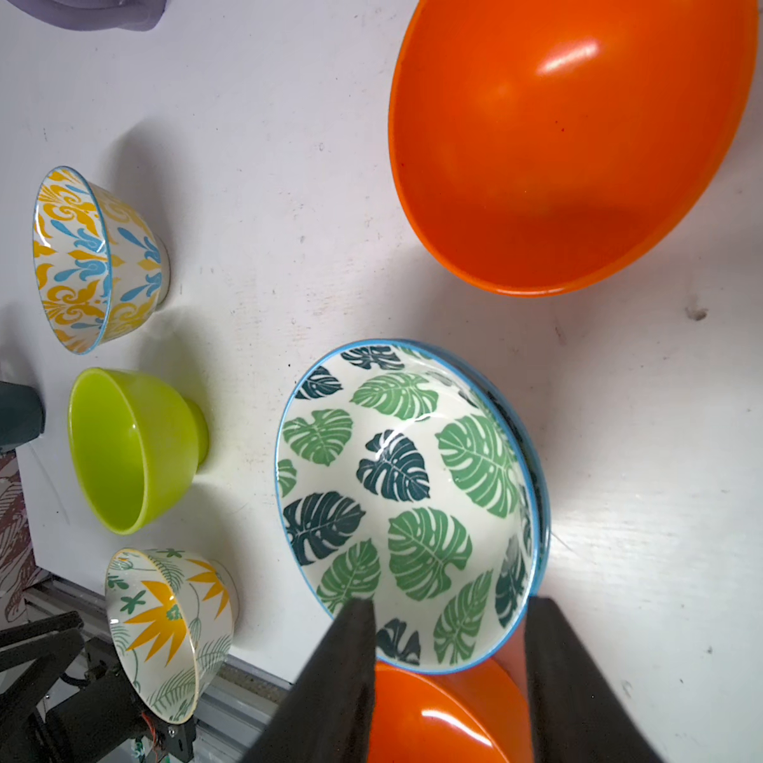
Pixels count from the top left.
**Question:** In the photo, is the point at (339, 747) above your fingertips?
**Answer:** No.

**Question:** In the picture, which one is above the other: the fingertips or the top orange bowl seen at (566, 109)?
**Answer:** The top orange bowl seen at (566, 109).

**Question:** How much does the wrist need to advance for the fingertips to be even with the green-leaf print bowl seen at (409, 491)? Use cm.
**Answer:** 10.0 cm.

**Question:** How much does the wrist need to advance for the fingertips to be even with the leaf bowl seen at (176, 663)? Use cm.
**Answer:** 14.0 cm.

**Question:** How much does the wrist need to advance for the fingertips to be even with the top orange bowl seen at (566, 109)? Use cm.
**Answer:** 13.5 cm.

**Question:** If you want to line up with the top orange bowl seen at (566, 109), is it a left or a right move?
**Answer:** Right.

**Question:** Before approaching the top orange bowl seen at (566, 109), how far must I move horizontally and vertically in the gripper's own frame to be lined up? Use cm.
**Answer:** 4.7 cm right; 10.1 cm up.

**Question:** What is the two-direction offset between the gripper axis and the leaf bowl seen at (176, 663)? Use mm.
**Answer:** 211 mm left; 246 mm down.

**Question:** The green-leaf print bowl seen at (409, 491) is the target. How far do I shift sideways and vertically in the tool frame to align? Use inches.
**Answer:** 0.7 in left; 2.0 in down.

